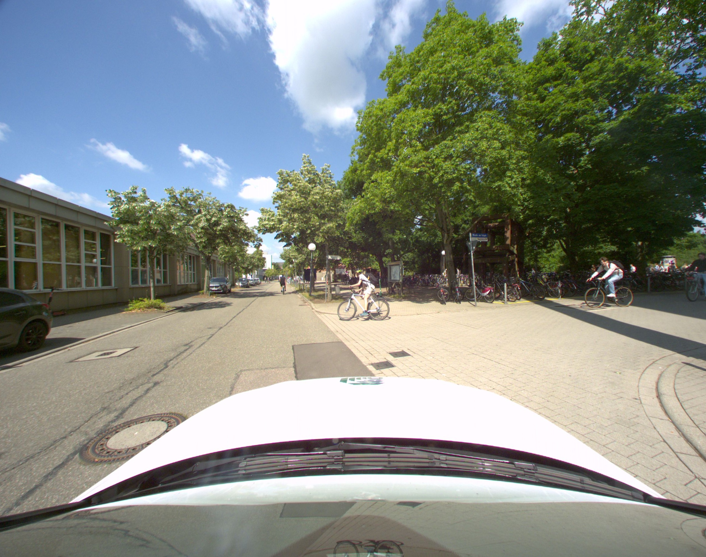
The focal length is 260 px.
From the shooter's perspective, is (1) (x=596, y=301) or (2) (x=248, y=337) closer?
(2) (x=248, y=337)

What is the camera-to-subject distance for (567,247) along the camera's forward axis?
56.2ft

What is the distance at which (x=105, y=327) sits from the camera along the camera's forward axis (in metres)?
8.52

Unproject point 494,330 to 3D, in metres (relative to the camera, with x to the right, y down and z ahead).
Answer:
(3.38, 1.32, 6.55)

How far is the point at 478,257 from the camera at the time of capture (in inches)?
680

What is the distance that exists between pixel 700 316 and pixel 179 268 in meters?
32.2

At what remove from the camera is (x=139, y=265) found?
18.2 metres

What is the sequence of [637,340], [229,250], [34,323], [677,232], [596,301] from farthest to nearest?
[229,250] → [677,232] → [596,301] → [34,323] → [637,340]

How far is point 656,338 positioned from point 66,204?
65.2 feet

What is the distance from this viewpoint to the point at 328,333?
23.8ft

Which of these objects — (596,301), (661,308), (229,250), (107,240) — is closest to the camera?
(661,308)

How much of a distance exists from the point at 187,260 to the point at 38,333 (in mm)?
24460

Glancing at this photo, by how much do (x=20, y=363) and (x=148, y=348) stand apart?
1.97 meters

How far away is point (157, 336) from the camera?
7231 millimetres

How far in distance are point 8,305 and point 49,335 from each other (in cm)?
125

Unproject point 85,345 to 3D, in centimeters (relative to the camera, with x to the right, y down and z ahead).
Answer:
(-665, 166, 646)

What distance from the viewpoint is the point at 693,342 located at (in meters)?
4.99

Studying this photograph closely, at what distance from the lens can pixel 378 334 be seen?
22.4 ft

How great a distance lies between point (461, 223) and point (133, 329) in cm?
3719

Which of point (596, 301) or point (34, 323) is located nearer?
point (34, 323)

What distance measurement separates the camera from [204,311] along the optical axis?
13.0 metres

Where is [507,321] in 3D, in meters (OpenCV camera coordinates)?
(4.20, 1.24, 7.42)
